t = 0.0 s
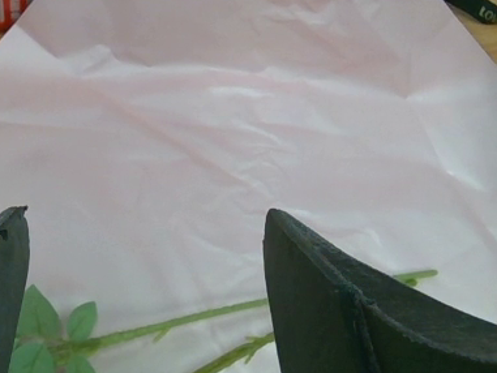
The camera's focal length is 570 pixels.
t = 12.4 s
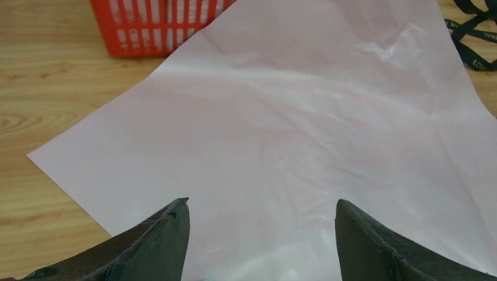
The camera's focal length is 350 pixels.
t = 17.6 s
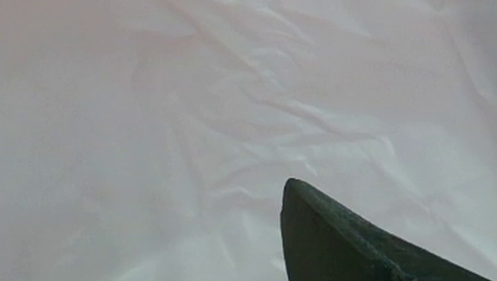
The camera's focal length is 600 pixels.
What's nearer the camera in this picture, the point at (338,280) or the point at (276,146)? point at (338,280)
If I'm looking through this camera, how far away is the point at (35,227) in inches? 14.2
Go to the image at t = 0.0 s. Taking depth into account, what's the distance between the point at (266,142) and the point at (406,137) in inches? 5.9
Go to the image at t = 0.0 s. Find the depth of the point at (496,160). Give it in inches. 23.8
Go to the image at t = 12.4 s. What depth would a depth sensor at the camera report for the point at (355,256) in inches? 4.5
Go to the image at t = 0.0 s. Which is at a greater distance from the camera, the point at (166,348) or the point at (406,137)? point at (406,137)
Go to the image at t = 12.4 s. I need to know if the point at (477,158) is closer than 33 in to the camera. Yes
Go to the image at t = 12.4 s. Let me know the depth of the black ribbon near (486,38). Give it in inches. 28.3
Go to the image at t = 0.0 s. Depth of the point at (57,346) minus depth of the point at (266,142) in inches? -7.1
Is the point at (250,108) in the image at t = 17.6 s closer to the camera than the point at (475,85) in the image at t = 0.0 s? Yes
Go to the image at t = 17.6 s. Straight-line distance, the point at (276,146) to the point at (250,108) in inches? 1.3
